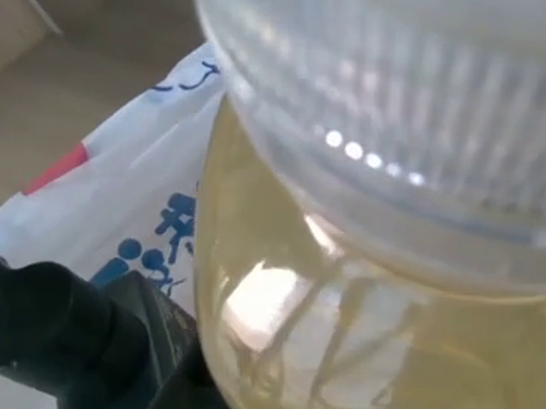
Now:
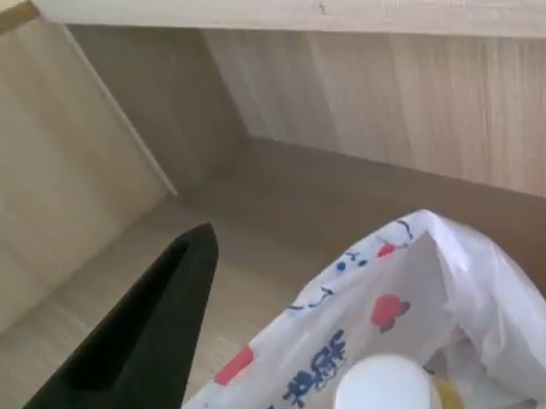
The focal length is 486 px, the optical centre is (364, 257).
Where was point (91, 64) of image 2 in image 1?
out of view
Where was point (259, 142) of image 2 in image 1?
out of view
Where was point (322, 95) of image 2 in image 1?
out of view
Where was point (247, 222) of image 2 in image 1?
[152, 64]
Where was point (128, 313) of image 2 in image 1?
on the gripper
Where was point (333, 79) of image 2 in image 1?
out of view
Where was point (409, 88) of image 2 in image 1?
out of view
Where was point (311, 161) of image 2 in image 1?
out of view
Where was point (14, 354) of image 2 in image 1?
out of view
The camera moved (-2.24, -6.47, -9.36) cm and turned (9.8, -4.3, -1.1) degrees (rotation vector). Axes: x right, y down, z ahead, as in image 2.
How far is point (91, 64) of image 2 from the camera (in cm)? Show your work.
Same point in image 1: out of view, so can't triangulate
Depth ≈ 54.6 cm
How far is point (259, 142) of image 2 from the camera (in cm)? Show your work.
Same point in image 1: out of view, so can't triangulate
Depth ≈ 71.6 cm
